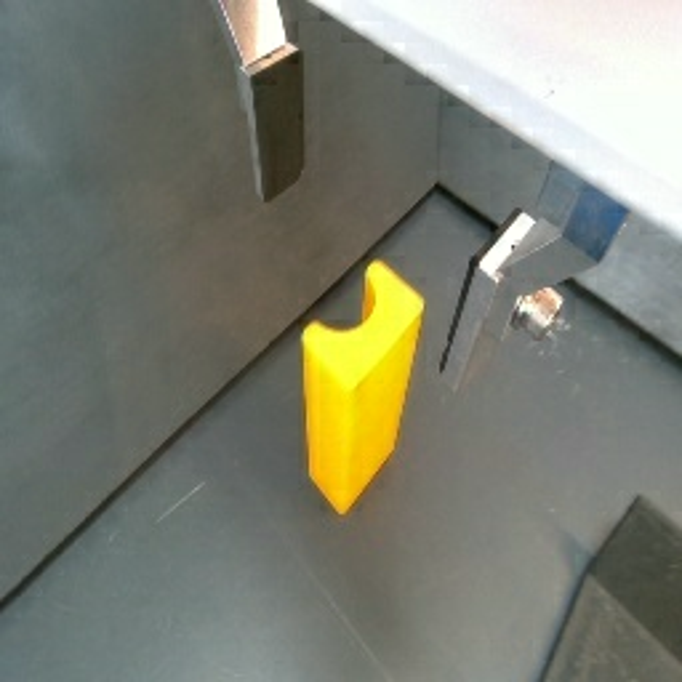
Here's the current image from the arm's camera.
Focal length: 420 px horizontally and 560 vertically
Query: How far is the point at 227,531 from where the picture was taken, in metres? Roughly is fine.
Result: 0.23 metres.
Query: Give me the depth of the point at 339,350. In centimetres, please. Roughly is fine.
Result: 17 centimetres.
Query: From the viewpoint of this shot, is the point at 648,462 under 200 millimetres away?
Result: No.
